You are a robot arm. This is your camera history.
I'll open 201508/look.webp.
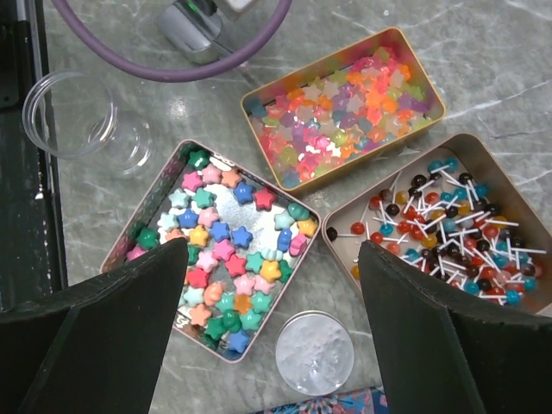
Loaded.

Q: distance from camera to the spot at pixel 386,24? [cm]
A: 41.3 cm
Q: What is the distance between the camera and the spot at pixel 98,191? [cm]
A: 40.3 cm
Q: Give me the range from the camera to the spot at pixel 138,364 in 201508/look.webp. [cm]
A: 10.1 cm
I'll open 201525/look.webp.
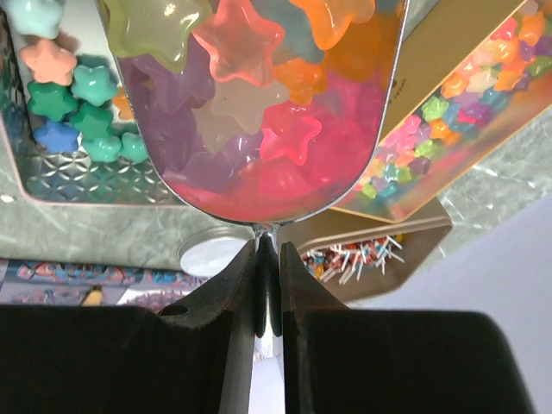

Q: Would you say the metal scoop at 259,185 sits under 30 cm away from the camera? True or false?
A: True
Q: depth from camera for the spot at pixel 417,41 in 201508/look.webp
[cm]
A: 40.8 cm
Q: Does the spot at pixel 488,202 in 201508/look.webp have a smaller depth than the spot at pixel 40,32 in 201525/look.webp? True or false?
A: False
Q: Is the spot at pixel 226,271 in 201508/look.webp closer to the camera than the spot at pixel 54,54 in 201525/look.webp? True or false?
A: False
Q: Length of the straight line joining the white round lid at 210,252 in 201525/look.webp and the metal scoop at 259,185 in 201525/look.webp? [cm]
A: 26.1 cm
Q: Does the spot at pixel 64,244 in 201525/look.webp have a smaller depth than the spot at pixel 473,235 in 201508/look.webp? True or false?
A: True
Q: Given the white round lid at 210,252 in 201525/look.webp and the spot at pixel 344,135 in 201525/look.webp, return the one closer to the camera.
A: The spot at pixel 344,135 in 201525/look.webp
